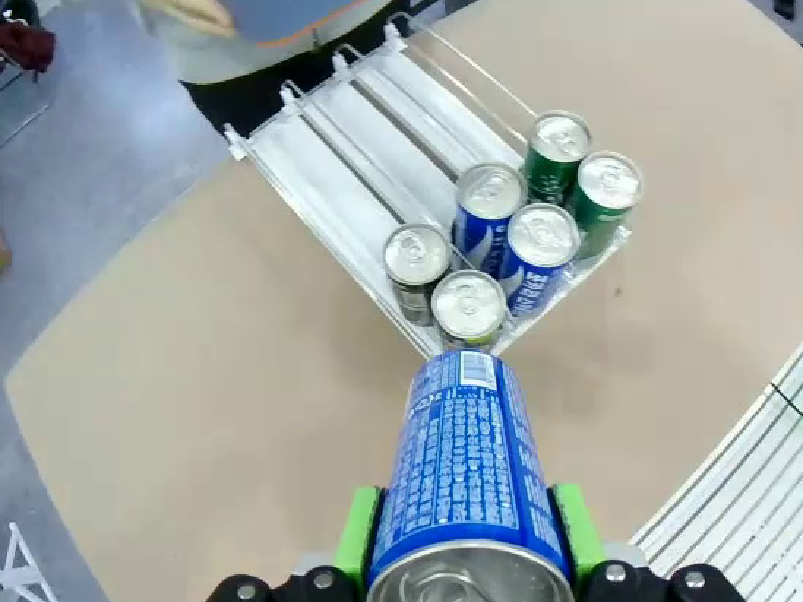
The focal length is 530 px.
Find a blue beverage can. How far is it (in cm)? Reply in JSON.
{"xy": [492, 189], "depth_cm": 38.2}
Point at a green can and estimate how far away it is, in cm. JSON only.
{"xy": [560, 142], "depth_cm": 39.3}
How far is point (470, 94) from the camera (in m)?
0.562
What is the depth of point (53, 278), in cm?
141.7
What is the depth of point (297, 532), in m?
0.456
